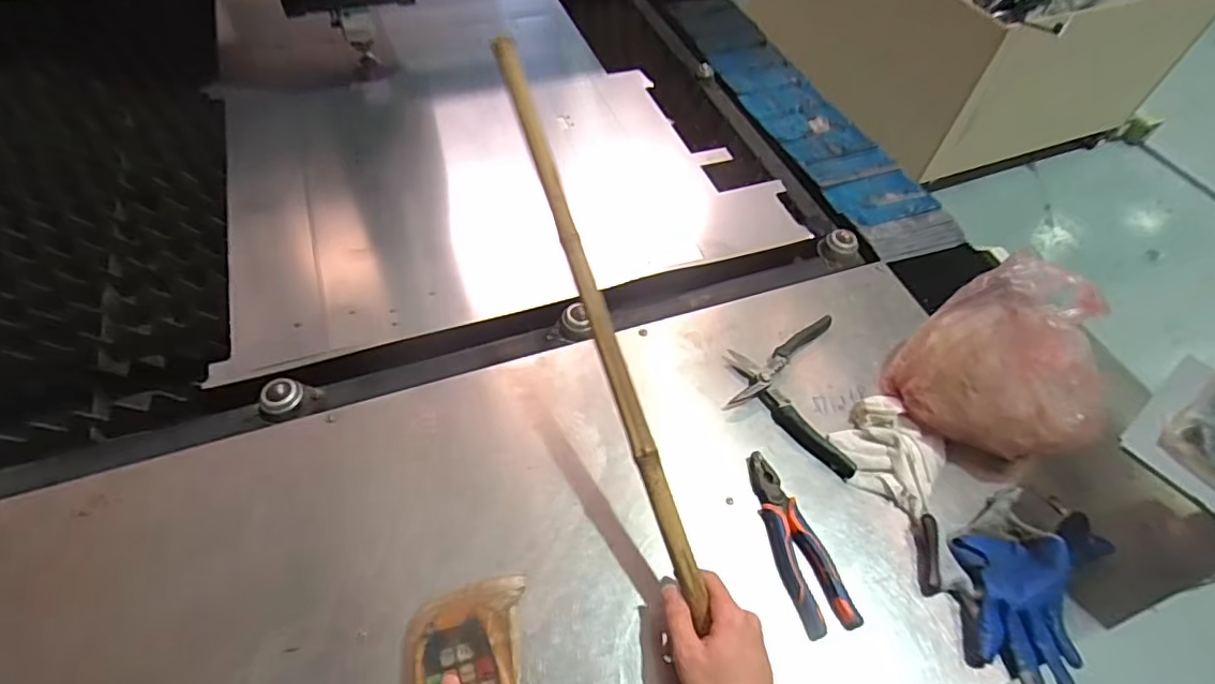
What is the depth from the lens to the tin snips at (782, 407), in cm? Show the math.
Edges: (829, 315), (829, 468)
True span across the view ≈ 19.2 cm
Span in the image = 468 - 315 = 153 px
Focal length ≈ 600 px
Depth = focal length * true span / span in the image = 600 * 19.2 / 153 = 75.3 cm
